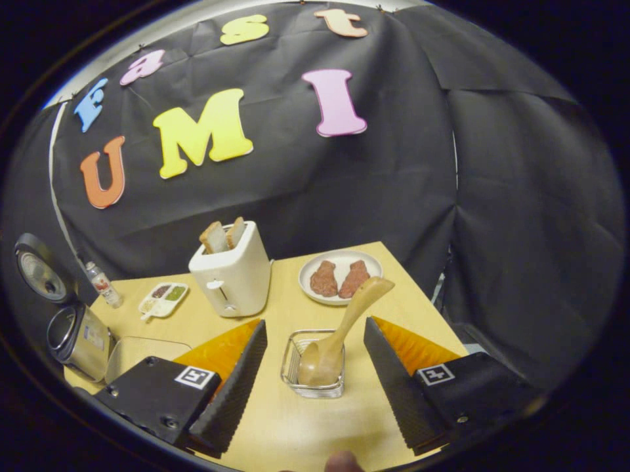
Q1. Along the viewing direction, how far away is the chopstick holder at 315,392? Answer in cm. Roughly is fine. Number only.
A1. 20

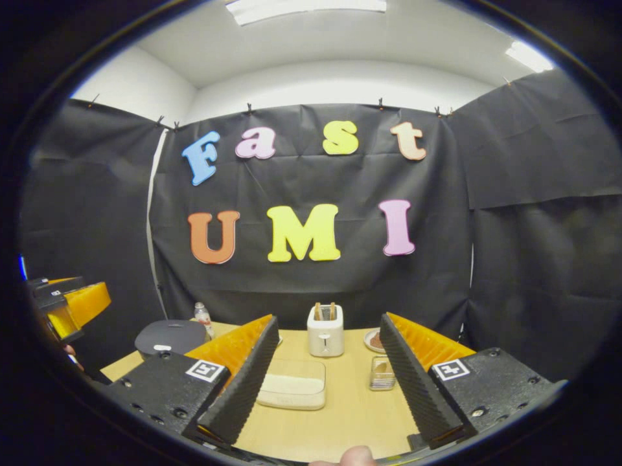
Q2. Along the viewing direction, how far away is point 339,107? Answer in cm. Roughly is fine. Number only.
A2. 112

